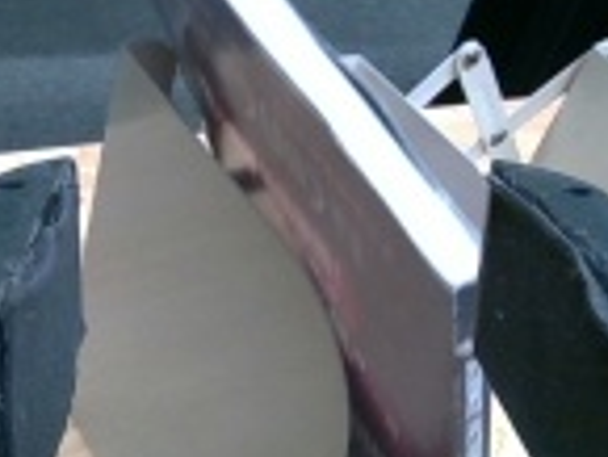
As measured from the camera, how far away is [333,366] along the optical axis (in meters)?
0.22

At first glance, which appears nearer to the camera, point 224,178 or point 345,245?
point 345,245

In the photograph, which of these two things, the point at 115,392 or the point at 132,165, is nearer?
the point at 132,165

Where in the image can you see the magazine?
[312, 228]

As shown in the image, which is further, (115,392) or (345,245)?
(115,392)

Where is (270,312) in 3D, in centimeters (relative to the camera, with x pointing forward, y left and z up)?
(23.4, 0.9, -2.1)

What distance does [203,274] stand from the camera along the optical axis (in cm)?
25.8

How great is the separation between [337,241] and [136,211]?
127 mm

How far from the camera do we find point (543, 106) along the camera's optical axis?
432 millimetres

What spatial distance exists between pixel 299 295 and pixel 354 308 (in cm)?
4.0

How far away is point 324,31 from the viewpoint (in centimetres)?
214.1

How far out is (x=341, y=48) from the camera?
208.9cm

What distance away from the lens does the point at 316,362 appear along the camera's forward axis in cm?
22.2

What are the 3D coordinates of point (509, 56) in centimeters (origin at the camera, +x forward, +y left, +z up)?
(165.8, -35.8, 30.8)

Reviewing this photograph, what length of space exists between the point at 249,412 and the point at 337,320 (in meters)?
0.06

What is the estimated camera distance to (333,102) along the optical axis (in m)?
0.15

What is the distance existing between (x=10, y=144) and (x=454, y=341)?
1.45 metres

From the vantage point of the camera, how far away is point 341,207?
6.24 inches

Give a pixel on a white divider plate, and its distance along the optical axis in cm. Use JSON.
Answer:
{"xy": [199, 371], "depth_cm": 27.2}
